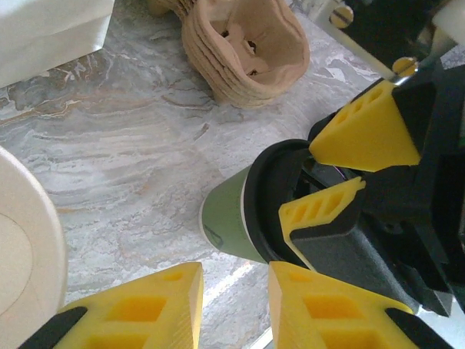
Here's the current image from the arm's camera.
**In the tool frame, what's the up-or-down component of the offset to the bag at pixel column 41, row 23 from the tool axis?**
up by 7.1 cm

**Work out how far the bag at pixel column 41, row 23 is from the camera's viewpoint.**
~18.3 cm

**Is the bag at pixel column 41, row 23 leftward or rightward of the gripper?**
left

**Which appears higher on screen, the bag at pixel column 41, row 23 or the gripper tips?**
the bag at pixel column 41, row 23

